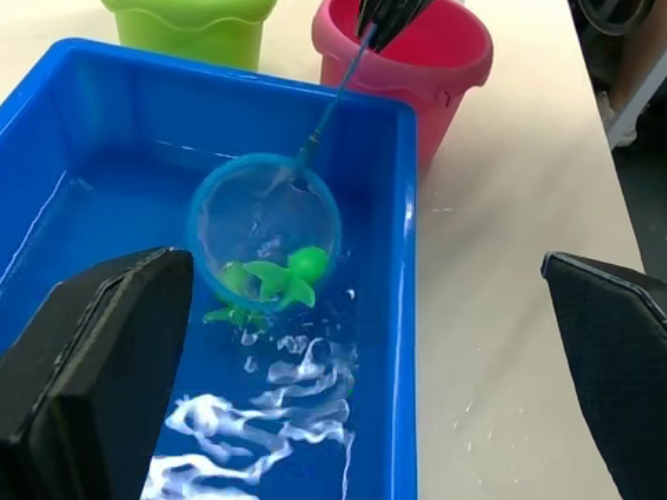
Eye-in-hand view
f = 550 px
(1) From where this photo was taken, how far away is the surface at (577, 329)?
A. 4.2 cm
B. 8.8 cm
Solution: B
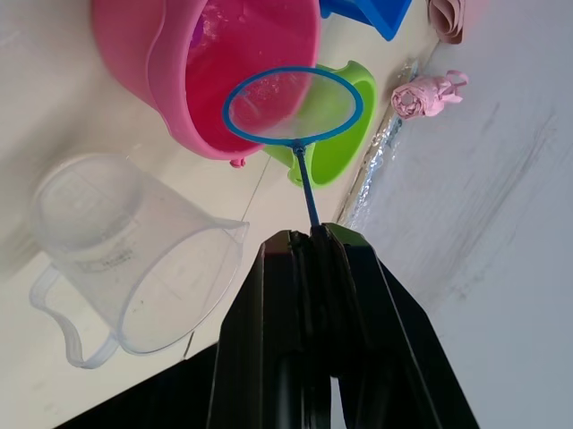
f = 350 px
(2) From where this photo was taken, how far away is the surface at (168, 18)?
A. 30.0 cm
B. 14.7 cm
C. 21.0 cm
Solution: B
